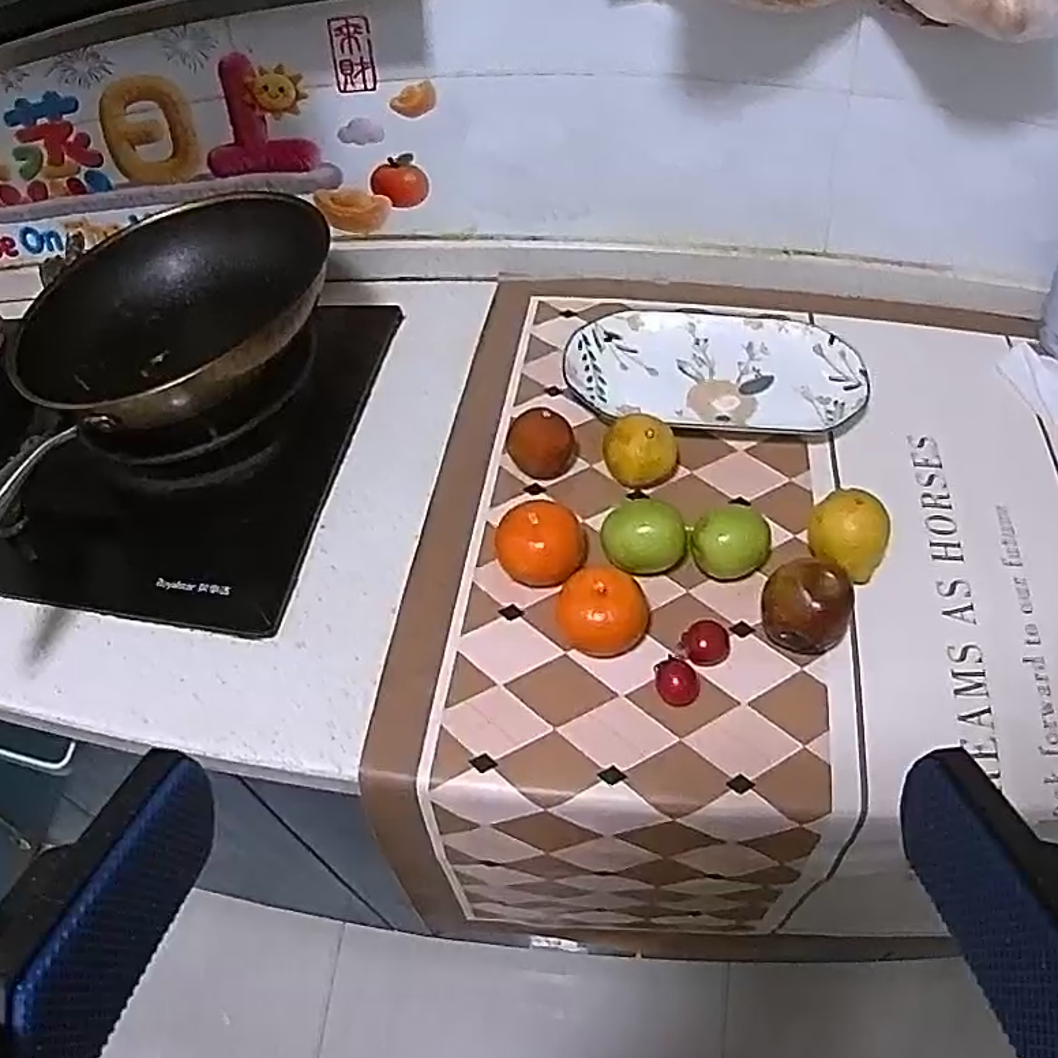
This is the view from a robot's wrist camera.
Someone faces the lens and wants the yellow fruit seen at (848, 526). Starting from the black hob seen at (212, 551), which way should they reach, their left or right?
Left.

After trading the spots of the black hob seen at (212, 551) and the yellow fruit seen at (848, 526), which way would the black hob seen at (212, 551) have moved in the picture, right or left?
Right.

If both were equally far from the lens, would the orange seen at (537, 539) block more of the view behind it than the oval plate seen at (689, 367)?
No.

